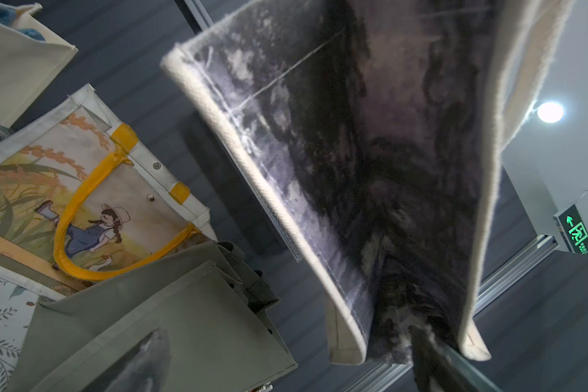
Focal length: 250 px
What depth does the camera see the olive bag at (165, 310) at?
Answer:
29.7 centimeters.
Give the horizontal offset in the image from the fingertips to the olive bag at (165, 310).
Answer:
Left by 15.6 centimeters.
